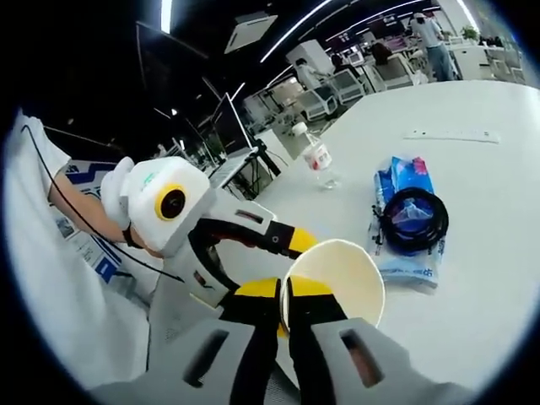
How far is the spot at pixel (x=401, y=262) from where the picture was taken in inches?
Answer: About 7.2 inches
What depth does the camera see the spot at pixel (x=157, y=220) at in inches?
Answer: About 3.9 inches
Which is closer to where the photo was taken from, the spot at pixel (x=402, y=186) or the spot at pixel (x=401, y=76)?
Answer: The spot at pixel (x=402, y=186)
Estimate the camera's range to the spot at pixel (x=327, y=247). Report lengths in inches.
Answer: About 4.3 inches
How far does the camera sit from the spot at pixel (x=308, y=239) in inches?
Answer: About 5.6 inches
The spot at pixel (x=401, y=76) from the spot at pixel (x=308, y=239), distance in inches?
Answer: About 88.4 inches
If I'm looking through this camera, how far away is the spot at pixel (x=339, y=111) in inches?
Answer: About 112.2 inches
